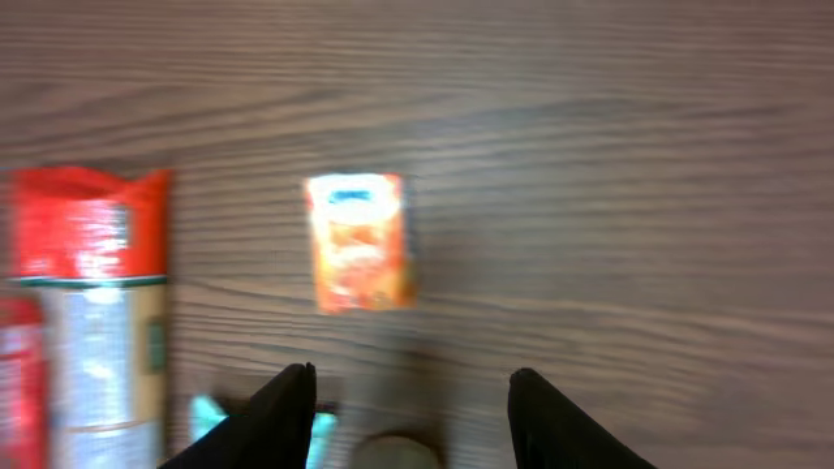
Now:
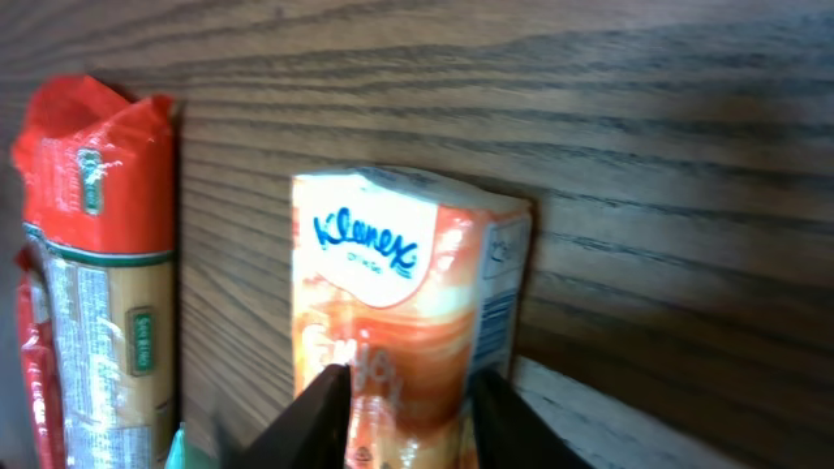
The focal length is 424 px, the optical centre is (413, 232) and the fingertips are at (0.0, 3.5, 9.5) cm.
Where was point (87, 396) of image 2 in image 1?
[103, 405]
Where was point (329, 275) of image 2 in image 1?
[335, 219]
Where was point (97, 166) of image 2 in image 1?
[127, 215]
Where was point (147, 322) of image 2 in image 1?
[155, 329]
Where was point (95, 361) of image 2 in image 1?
[109, 371]
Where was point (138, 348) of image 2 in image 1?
[151, 351]
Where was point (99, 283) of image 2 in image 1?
[122, 301]
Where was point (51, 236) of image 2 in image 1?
[72, 276]
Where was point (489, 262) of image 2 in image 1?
[404, 194]
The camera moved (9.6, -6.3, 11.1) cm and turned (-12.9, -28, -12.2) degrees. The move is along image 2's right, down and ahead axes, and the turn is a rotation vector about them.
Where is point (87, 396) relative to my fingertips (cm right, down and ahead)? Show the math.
Match in image 1: (103, 405)
Lens distortion: small
Without the rotation = (103, 405) rotated by (12.9, 28, 12.2) degrees = (345, 245)
Parallax in x = 345 − 87 = 258 px
Pixels from centre = 345 − 413 = -68 px
Depth = (focal length × move right − pixels from centre × move ahead) ÷ parallax = (424 × 9.6 − (-68) × 11.1) ÷ 258 = (4070.4 − (-754.8)) ÷ 258 = 4825.2 ÷ 258 = 18.7 cm
Right of the camera = (x − centre x) × depth ÷ focal length = (87 − 413) × 18.7 ÷ 424 = -14.4 cm
Down from the camera = (y − centre y) × depth ÷ focal length = (396 − 232) × 18.7 ÷ 424 = 7.2 cm
Offset = (right, down, depth) − fingertips = (-14.4, 7.2, 18.7) − (0.0, 3.5, 9.5) = (-14.4, 3.7, 9.2) cm
Is that point where the fingertips would close? no
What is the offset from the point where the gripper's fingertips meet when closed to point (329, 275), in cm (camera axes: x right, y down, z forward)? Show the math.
Match in image 1: (335, 219)
Lens distortion: small
Without the rotation = (335, 219) rotated by (12.9, 28, 12.2) degrees = (564, 124)
Parallax in x = 564 − 329 = 235 px
Pixels from centre = 564 − 413 = 151 px
Depth = (focal length × move right − pixels from centre × move ahead) ÷ parallax = (424 × 9.6 − 151 × 11.1) ÷ 235 = (4070.4 − 1676.1) ÷ 235 = 2394.3 ÷ 235 = 10.2 cm
Right of the camera = (x − centre x) × depth ÷ focal length = (329 − 413) × 10.2 ÷ 424 = -2.0 cm
Down from the camera = (y − centre y) × depth ÷ focal length = (275 − 232) × 10.2 ÷ 424 = 1.0 cm
Offset = (right, down, depth) − fingertips = (-2.0, 1.0, 10.2) − (0.0, 3.5, 9.5) = (-2.0, -2.5, 0.7) cm
Is that point where the fingertips would close? no
